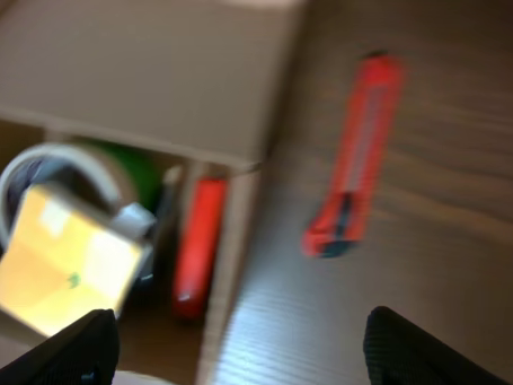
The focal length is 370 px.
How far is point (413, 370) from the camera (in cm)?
7.7
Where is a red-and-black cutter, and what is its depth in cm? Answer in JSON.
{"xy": [335, 230], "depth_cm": 26.9}
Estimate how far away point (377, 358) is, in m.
0.096
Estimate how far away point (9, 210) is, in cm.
23.8
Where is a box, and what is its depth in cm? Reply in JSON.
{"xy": [147, 75], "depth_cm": 21.2}
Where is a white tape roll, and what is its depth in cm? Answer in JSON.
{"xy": [79, 157], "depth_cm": 22.1}
